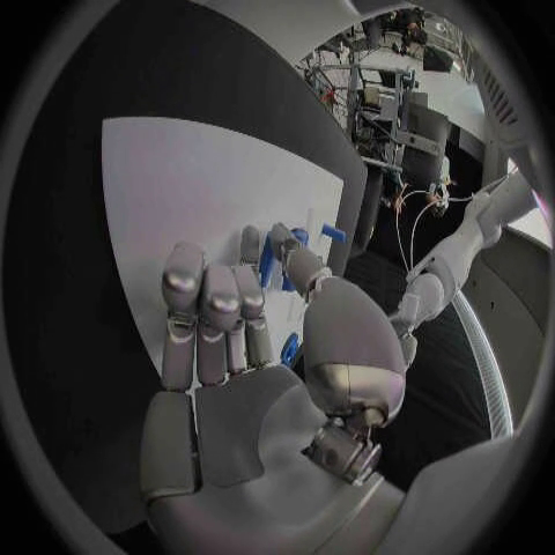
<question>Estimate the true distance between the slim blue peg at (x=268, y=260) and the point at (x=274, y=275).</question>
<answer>4.9cm.</answer>
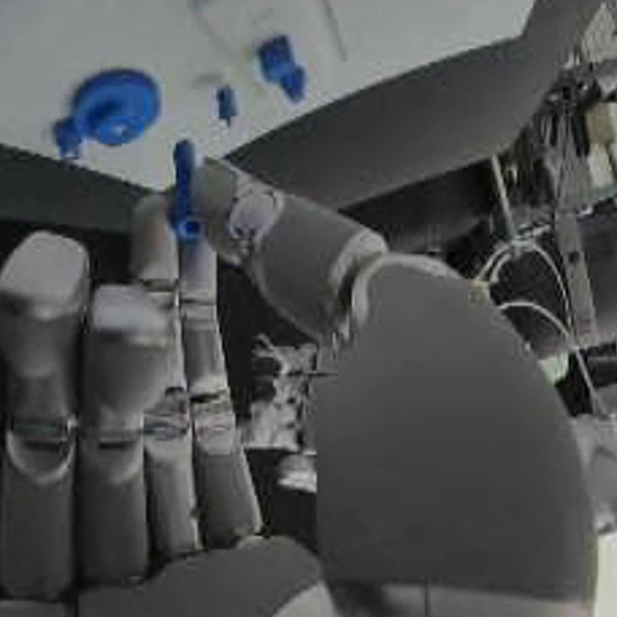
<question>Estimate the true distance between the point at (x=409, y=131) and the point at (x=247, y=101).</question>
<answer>25.1cm.</answer>
